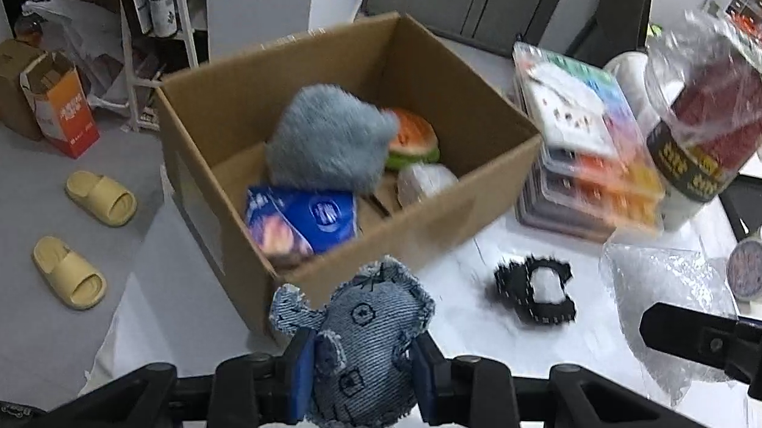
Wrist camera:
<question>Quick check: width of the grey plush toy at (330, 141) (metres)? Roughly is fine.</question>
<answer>0.07 metres or so.</answer>
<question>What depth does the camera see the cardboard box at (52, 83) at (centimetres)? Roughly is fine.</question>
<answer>Around 96 centimetres.</answer>
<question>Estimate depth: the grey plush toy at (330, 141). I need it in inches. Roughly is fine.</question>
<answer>10 inches from the camera.</answer>
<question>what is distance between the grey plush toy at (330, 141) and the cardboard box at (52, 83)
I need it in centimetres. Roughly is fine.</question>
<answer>They're about 113 centimetres apart.</answer>
